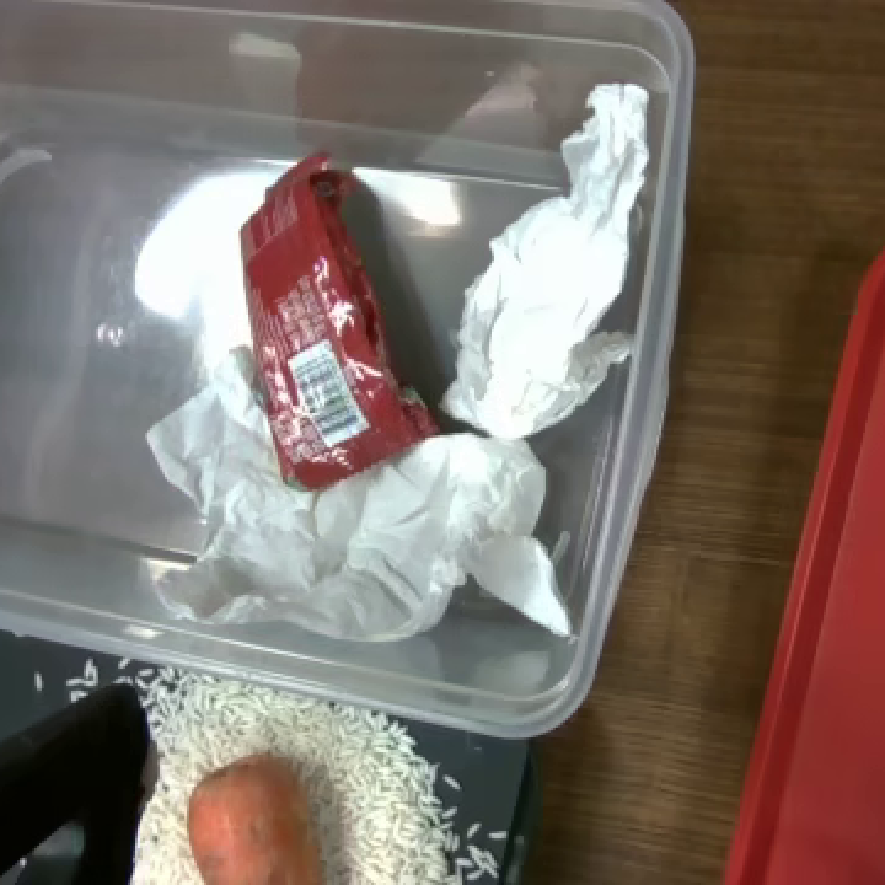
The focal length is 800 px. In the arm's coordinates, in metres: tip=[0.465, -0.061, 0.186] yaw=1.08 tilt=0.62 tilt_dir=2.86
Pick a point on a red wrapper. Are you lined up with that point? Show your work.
Red wrapper: pixel (342, 414)
Spot straight below the gripper: (594, 650)
Offset right in the image ≈ -0.088 m
Offset up in the image ≈ 0.067 m
Image right, in the arm's axes = (cos(yaw), sin(yaw)) = (cos(1.08), sin(1.08)) = (0.471, 0.882)
Image up, in the arm's axes = (-sin(yaw), cos(yaw)) = (-0.882, 0.471)
Move = offset right · image right + offset up · image up = -0.088 · (0.471, 0.882) + 0.067 · (-0.882, 0.471) = (-0.101, -0.046) m
New position = tip + move = (0.465, -0.061) + (-0.101, -0.046) = (0.364, -0.107) m
Distance to move = √((-0.101)² + (-0.046)²) = 0.111 m
Lined up (within 0.02 m)? 0.111 ≥ 0.02, so no
